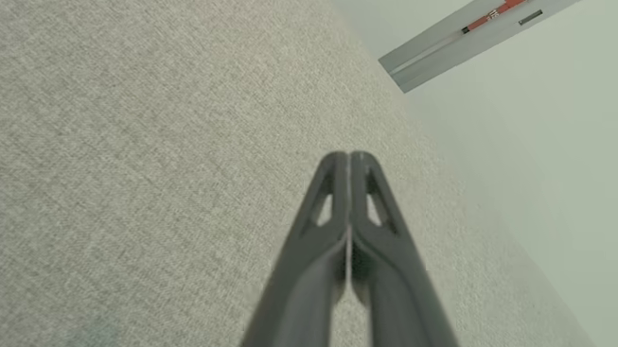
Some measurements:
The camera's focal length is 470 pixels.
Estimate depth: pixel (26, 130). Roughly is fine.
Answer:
Estimated at 160 millimeters.
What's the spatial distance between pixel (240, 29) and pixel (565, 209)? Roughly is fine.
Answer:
About 807 millimeters.
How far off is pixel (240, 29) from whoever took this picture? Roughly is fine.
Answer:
The camera is 268 millimeters from pixel (240, 29).
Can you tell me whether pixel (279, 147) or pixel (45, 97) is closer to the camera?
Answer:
I'd say pixel (45, 97).
